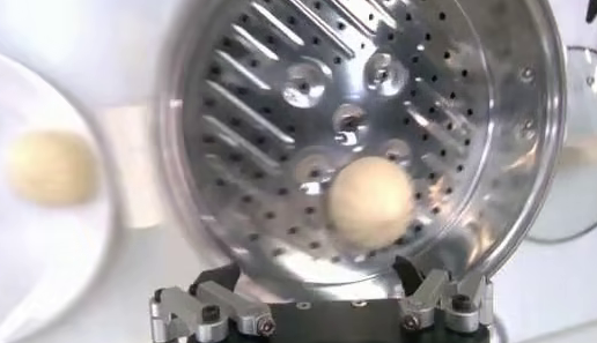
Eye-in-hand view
Can you tell how far the spot at pixel [219, 174] is from the camera?
approximately 304 mm
Does the spot at pixel [278, 232] lie beyond 700 mm of the camera? Write 1 for yes and 0 for no.
0
Kindly provide the distance between the spot at pixel [590, 225] and the spot at pixel [98, 203].
approximately 691 mm
Between the spot at pixel [78, 201] and the spot at pixel [590, 225], which is nearer the lens?
the spot at pixel [78, 201]
How far does the camera sit from the spot at pixel [542, 289]?
approximately 586 mm
Compute the norm of the vector from the spot at pixel [278, 232] to the spot at pixel [78, 201].
approximately 237 mm
